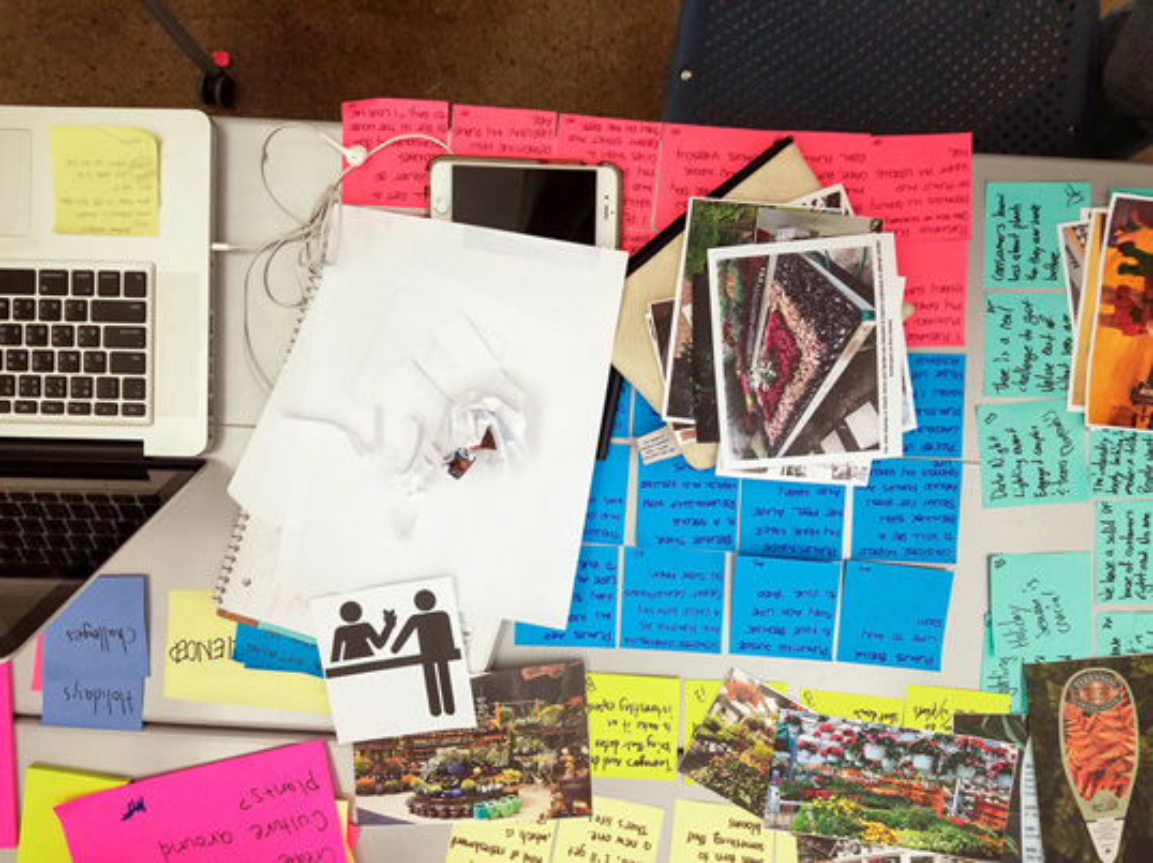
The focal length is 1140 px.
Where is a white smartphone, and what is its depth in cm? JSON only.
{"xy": [530, 198], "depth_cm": 78.7}
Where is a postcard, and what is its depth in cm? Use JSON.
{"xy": [487, 756], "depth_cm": 80.5}
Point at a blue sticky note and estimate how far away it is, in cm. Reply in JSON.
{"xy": [892, 615], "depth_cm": 80.0}
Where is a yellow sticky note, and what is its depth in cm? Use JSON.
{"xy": [217, 667], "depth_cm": 80.9}
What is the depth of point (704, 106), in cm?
87.0
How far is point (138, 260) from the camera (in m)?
0.768
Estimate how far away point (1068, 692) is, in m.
0.801
